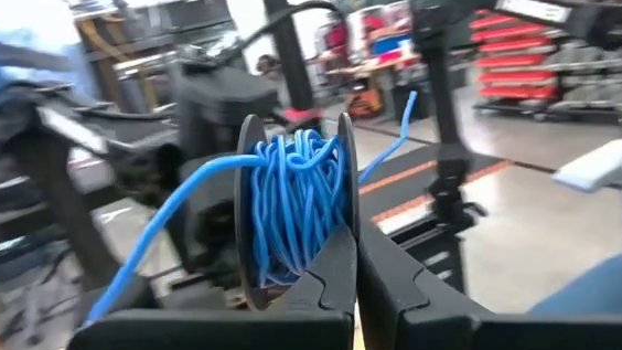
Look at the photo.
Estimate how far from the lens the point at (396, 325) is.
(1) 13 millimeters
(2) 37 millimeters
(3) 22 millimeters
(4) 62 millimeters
(4) 62 millimeters
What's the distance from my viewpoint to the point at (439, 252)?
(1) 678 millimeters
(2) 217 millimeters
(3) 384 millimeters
(1) 678 millimeters
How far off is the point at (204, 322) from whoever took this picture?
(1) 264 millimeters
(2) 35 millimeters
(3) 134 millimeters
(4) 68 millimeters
(2) 35 millimeters
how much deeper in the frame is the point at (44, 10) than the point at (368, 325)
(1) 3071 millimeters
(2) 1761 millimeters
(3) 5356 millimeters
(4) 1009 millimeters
(4) 1009 millimeters
